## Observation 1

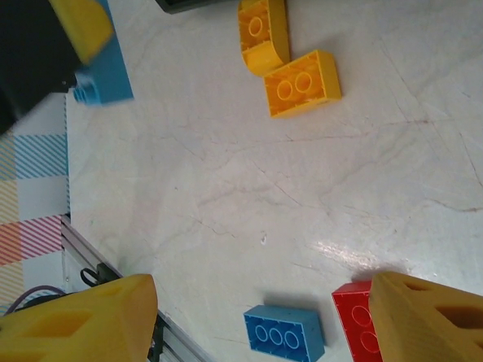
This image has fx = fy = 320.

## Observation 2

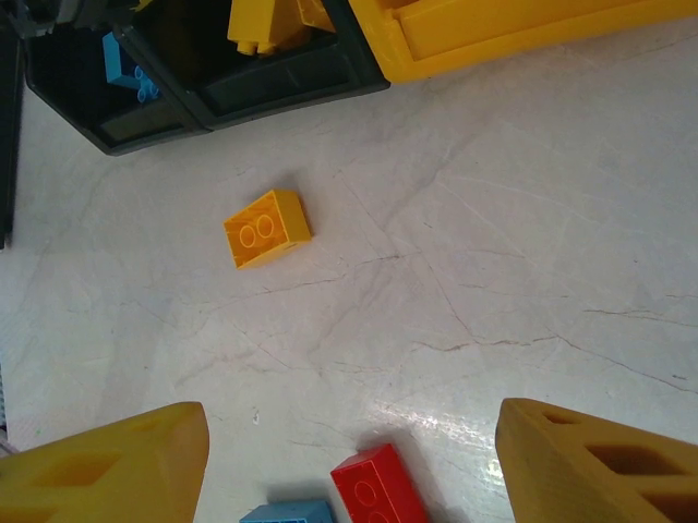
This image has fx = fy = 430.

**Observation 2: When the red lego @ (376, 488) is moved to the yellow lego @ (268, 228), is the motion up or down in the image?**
Up

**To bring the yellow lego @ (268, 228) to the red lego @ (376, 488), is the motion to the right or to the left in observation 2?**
Right

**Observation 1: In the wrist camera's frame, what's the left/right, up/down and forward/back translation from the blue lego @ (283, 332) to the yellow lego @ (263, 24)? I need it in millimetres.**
Left: 15mm, up: 229mm, back: 16mm

